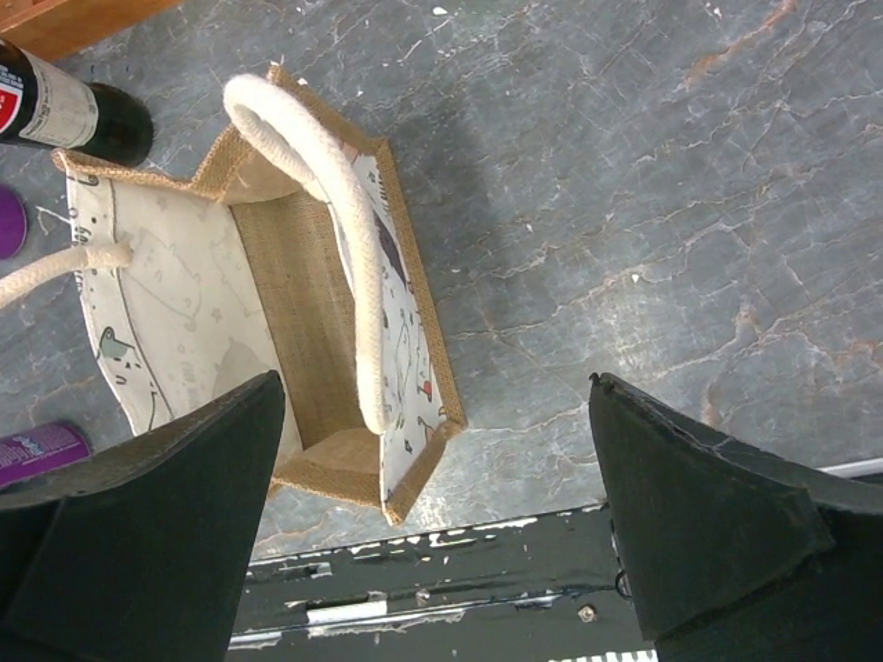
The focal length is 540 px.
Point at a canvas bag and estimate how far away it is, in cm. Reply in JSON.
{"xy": [271, 261], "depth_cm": 40.8}
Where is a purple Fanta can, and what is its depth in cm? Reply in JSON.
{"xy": [35, 451], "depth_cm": 41.4}
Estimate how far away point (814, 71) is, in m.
0.330
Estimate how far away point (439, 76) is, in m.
0.373
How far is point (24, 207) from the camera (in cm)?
44.8
